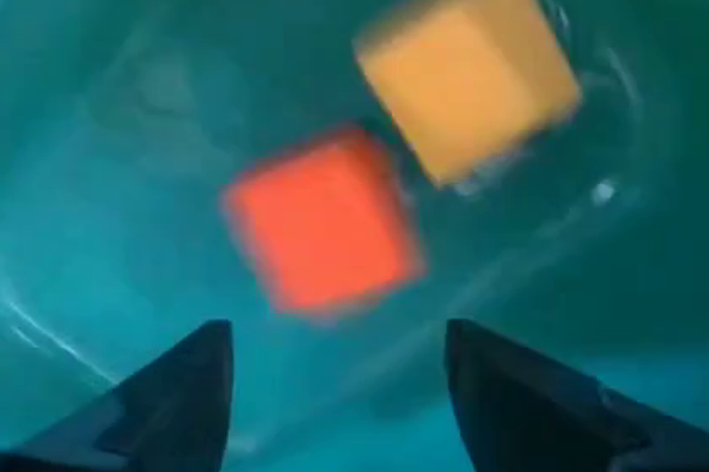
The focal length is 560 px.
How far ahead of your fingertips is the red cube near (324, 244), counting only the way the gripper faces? 1.2 cm
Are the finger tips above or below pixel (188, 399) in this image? above
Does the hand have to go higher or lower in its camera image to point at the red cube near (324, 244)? up
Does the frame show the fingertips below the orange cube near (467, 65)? yes
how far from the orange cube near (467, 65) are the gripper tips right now 5.6 cm
